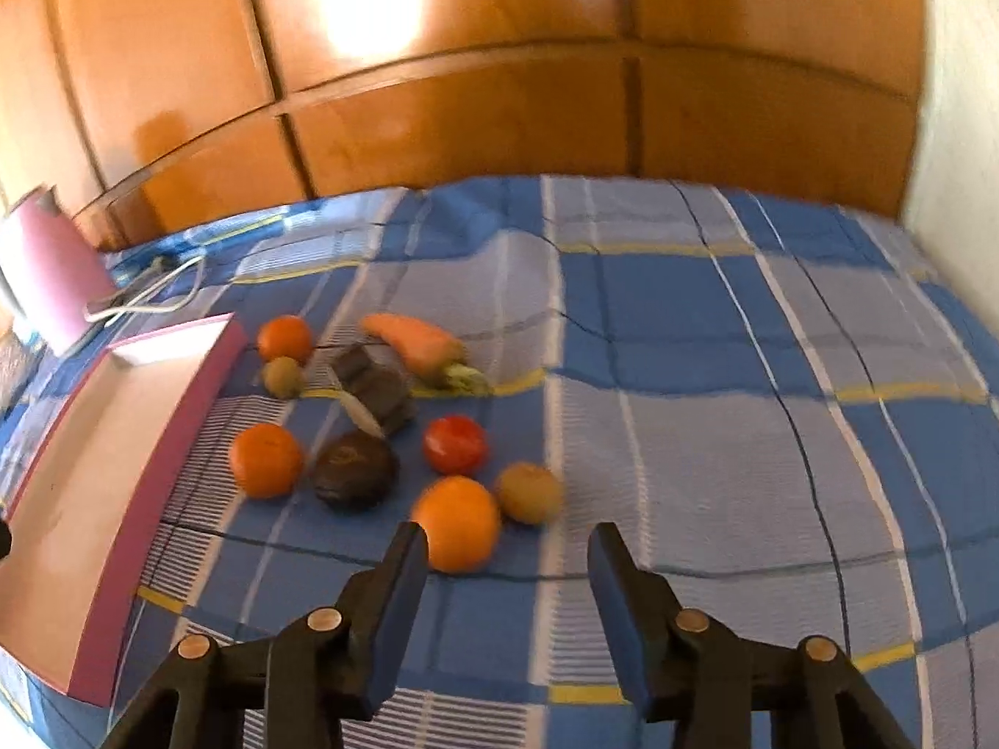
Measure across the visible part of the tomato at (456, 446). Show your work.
True size ≈ 3.2 cm
Endpoints: (422, 446), (489, 446)
Size in pixels = 489 - 422 = 67 px
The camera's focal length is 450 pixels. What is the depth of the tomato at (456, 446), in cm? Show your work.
Distance = focal length · true size / size in pixels = 450 · 3.2 / 67 = 21.5 cm
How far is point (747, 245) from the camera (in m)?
0.321
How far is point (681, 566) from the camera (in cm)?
16.1
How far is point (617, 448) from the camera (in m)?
0.200
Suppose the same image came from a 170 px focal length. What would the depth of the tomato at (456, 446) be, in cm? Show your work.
Distance = focal length · true size / size in pixels = 170 · 3.2 / 67 = 8.1 cm
